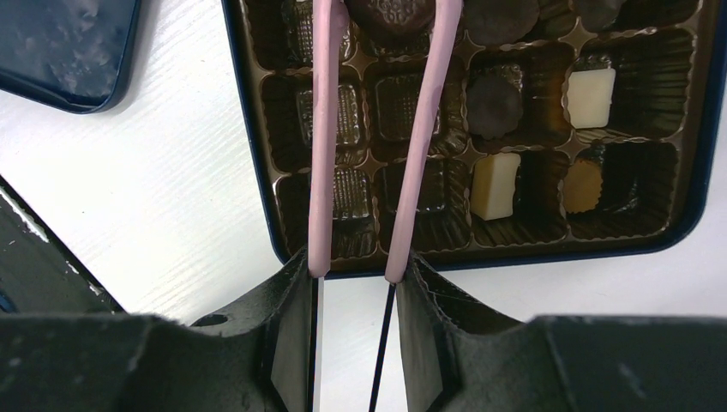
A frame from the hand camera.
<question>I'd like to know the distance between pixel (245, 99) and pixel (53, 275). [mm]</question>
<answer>203 mm</answer>
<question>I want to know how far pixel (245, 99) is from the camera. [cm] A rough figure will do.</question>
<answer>15 cm</answer>
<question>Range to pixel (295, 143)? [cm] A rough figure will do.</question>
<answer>19 cm</answer>
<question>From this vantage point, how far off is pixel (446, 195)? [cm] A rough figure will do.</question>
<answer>21 cm</answer>
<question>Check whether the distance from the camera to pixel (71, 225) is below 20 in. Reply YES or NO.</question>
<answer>YES</answer>
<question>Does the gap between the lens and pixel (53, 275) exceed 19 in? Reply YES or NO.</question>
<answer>NO</answer>
